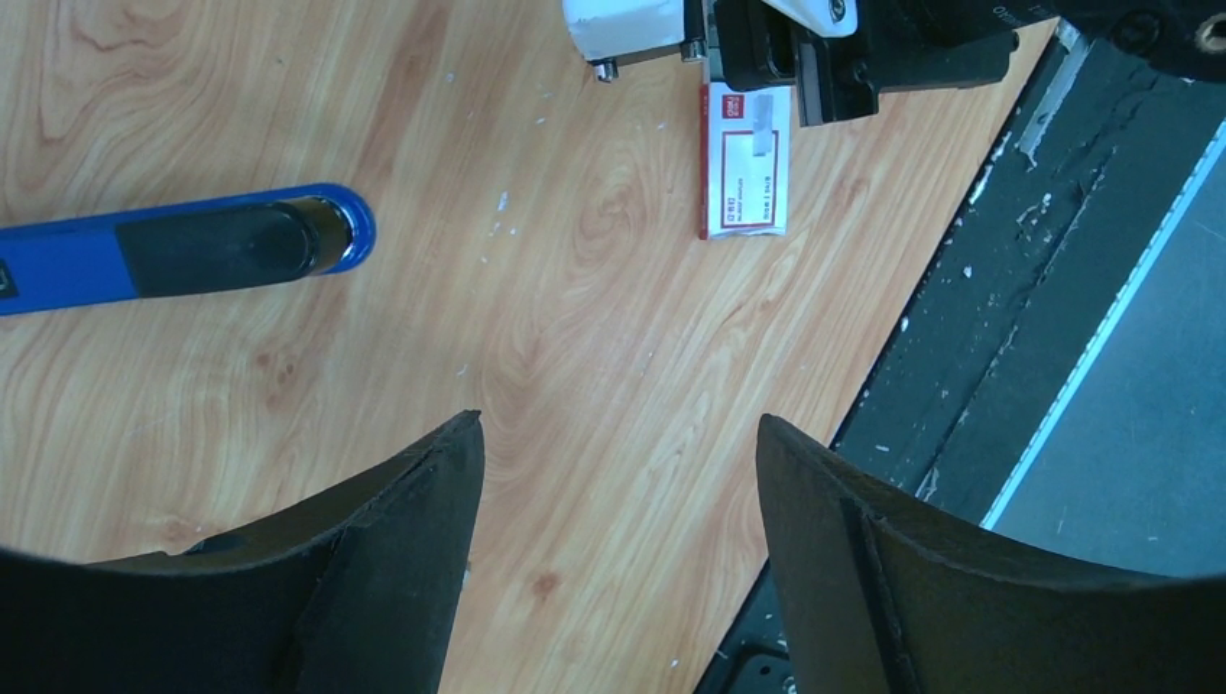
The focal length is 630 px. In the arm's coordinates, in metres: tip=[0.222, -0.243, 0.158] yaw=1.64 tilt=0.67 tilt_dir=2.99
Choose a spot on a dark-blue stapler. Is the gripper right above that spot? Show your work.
Dark-blue stapler: pixel (188, 249)
Going straight down, the gripper lands at: (561, 314)
Offset right in the picture ~ -0.128 m
Offset up in the picture ~ 0.035 m
Picture right, in the arm's axes = (cos(yaw), sin(yaw)) = (cos(1.64), sin(1.64)) = (-0.069, 0.998)
Picture up, in the arm's axes = (-sin(yaw), cos(yaw)) = (-0.998, -0.069)
Move = offset right * picture right + offset up * picture up = -0.128 * (-0.069, 0.998) + 0.035 * (-0.998, -0.069) = (-0.026, -0.130) m
Goal = tip + move = (0.222, -0.243) + (-0.026, -0.130) = (0.196, -0.373) m
Distance to move = sqrt((-0.026)**2 + (-0.130)**2) = 0.133 m
Lined up (within 0.02 m)? 0.133 >= 0.02, so no
